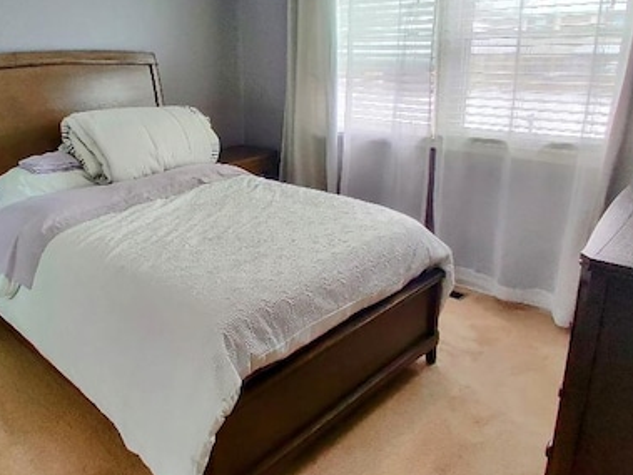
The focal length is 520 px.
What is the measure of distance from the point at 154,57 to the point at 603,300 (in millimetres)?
2842

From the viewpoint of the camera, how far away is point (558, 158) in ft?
9.19

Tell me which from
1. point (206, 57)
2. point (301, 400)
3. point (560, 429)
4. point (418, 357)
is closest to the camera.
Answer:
point (560, 429)

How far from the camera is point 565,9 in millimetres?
2565

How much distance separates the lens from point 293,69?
348 cm

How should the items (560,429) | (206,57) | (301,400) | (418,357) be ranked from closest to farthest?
(560,429), (301,400), (418,357), (206,57)

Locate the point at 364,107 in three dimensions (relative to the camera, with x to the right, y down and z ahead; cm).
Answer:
(29, -83, 332)

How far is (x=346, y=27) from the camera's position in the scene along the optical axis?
10.5ft

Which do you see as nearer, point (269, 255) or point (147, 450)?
point (147, 450)

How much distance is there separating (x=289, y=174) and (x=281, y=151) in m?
0.21

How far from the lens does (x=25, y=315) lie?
201cm

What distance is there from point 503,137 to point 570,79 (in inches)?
16.1

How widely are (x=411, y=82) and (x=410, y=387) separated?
170cm

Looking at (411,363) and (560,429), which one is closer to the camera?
(560,429)

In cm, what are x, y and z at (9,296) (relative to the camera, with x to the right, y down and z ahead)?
(-132, 26, 208)

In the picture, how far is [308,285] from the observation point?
1.70m

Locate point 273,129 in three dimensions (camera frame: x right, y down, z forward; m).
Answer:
(-0.34, -0.81, 3.83)

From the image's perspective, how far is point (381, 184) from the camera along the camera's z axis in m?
3.42

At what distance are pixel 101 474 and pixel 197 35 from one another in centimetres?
282

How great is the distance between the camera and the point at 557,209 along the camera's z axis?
2.89 m

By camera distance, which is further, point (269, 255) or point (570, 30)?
point (570, 30)

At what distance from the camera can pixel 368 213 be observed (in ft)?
7.47

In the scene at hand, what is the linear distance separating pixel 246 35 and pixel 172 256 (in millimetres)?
2536
